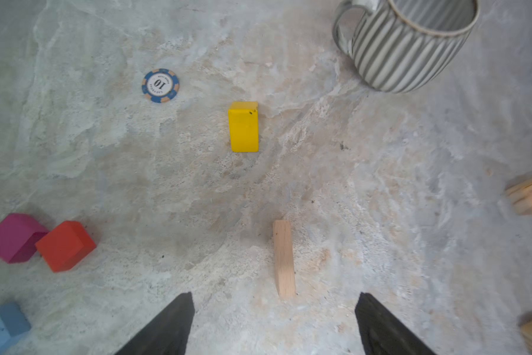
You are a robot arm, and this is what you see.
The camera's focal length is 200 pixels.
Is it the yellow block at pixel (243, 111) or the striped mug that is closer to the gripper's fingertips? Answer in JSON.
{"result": "yellow block"}
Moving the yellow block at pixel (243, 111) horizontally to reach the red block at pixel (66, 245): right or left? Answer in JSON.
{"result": "left"}
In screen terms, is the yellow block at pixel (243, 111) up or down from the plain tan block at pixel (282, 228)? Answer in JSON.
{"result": "up"}
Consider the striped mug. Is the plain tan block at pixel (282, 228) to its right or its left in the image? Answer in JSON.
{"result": "left"}
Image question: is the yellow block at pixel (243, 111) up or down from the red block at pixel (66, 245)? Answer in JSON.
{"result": "up"}
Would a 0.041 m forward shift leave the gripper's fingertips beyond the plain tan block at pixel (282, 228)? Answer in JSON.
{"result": false}
